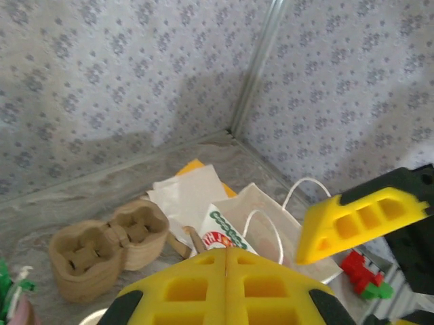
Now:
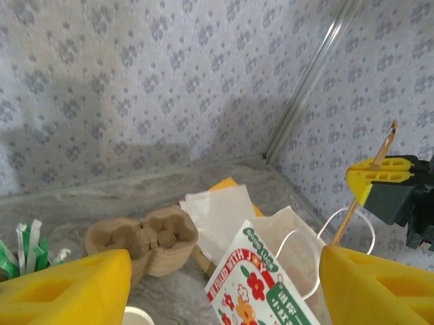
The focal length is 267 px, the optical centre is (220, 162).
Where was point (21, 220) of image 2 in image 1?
out of view
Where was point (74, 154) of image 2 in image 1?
[25, 160]
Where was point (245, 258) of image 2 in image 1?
[216, 240]
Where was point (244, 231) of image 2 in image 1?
[211, 215]
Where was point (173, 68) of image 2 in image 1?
[116, 54]
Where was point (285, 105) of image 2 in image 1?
[242, 77]
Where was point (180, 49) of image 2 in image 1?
[119, 32]
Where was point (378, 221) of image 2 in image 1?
[342, 180]
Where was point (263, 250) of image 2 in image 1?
[231, 231]
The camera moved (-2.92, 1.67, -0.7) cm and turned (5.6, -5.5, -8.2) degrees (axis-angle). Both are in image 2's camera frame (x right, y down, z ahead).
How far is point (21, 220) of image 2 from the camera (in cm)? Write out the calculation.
Same point in image 1: out of view, so can't triangulate
Depth by eye ≈ 59.8 cm
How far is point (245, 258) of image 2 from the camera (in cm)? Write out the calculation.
Same point in image 1: (216, 240)
Lens distortion: small
Corrected for the turn = (216, 240) rotated by (-5.6, 5.5, 8.2) degrees = (228, 270)
Parallax in x = 228 - 245 = -17 px
Pixels from centre = 228 - 220 = 8 px
Depth = (focal length * move right - pixels from centre * move ahead) / parallax = (267 * (-2.92) - 8 * (-0.7)) / (-17) = (-779.64 - (-5.6)) / (-17) = -774.04 / (-17) = 45.5 cm
